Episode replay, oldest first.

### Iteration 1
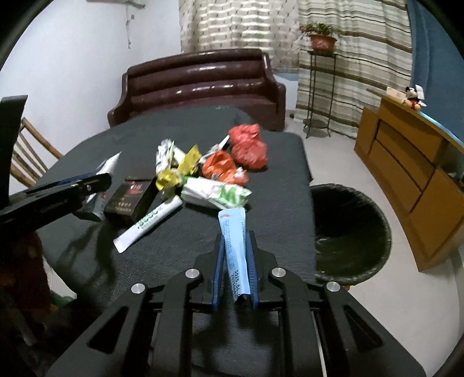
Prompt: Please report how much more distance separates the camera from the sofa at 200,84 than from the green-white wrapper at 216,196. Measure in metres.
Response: 1.615

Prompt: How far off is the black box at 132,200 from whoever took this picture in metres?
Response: 0.173

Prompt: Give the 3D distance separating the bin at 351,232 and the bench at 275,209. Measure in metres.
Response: 0.297

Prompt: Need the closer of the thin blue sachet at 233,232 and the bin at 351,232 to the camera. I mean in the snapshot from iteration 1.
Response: thin blue sachet

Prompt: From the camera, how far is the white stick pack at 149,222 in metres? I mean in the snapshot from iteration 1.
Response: 0.164


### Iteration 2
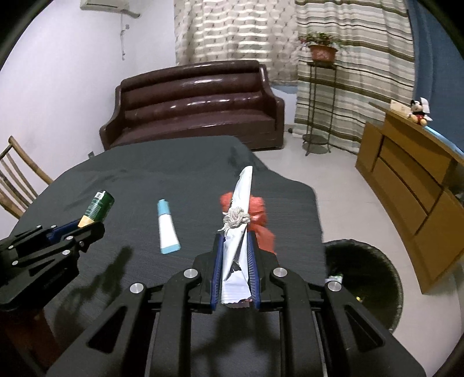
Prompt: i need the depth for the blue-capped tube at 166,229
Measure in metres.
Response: 0.222


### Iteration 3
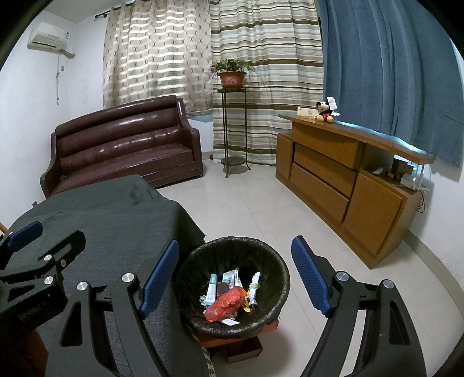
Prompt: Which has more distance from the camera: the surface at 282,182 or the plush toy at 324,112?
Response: surface at 282,182

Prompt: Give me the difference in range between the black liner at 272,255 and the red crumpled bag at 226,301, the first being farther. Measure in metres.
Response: 0.054

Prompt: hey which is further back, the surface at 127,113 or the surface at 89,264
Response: surface at 127,113

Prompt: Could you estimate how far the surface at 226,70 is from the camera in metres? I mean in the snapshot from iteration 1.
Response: 1.720

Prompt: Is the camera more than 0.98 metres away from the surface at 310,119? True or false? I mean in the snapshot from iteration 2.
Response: True

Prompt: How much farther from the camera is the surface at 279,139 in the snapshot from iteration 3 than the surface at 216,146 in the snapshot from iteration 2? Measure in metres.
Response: 1.096

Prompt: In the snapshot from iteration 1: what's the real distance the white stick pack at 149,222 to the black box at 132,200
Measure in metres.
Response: 0.036

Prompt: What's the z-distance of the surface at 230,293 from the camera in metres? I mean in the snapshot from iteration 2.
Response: 0.079

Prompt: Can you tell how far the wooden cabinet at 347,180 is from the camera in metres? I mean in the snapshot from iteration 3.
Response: 0.862

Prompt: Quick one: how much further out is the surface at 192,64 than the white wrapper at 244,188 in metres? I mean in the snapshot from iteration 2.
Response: 1.479

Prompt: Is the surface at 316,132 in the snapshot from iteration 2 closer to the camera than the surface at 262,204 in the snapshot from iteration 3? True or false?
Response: False

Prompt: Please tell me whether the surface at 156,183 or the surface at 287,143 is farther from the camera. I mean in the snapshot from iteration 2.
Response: surface at 287,143

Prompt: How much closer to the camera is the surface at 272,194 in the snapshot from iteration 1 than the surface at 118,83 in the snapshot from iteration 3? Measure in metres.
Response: 1.407

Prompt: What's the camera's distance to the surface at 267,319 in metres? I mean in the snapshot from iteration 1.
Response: 0.104

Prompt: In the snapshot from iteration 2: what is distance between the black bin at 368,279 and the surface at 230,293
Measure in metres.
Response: 0.362

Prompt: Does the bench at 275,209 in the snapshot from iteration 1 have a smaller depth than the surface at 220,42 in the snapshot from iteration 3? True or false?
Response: True

